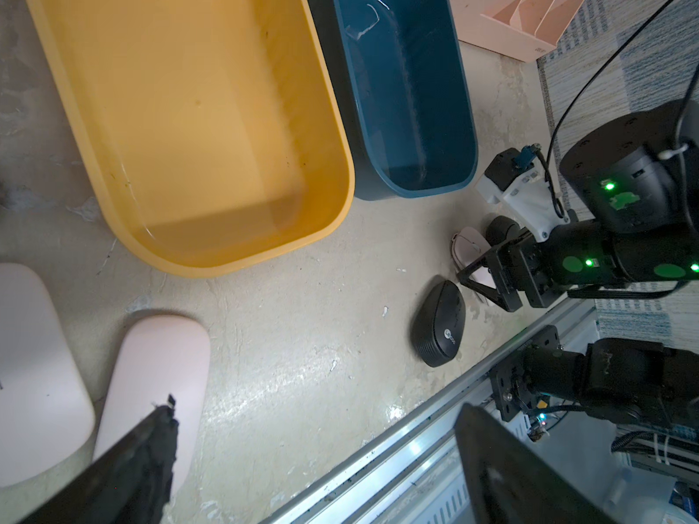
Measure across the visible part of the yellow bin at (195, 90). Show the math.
Actual span ≈ 15.9 cm
Edges: (80, 150), (328, 76)
Apparent span = sqrt((328 - 80)^2 + (150 - 76)^2) = 259 px
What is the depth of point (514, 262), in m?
0.302
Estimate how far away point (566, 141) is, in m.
0.593
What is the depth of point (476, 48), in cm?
45.7
